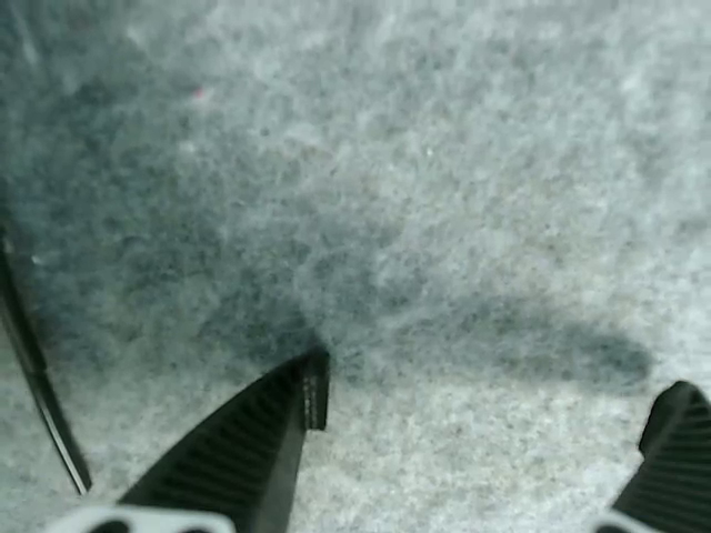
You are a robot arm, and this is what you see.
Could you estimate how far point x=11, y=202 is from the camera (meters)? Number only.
0.103
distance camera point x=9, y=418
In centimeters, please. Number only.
12.0
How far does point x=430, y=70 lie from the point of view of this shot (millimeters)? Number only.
97
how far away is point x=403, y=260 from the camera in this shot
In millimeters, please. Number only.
107
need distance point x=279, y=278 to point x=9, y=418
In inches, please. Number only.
3.0
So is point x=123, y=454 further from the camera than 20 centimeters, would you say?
nope
